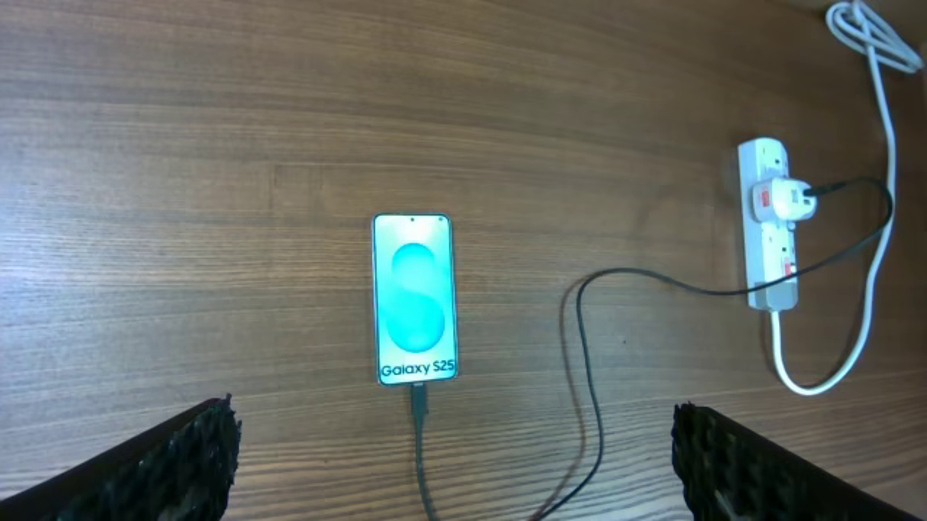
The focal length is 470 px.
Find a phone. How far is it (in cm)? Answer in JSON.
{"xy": [413, 240], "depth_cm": 41.3}
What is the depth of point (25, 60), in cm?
33.6
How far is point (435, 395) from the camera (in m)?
0.412
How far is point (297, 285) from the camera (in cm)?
38.3
